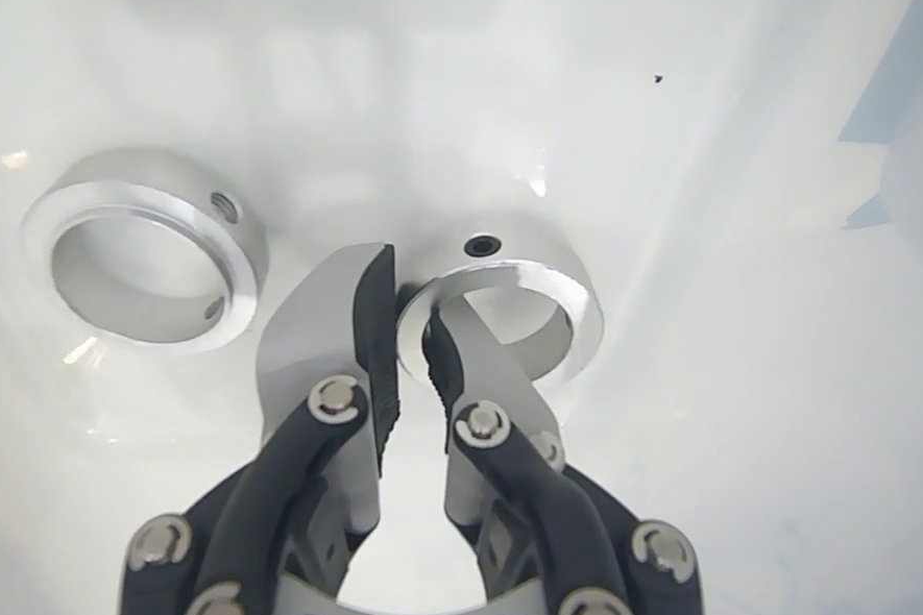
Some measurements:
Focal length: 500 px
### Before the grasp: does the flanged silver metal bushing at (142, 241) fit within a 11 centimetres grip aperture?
yes

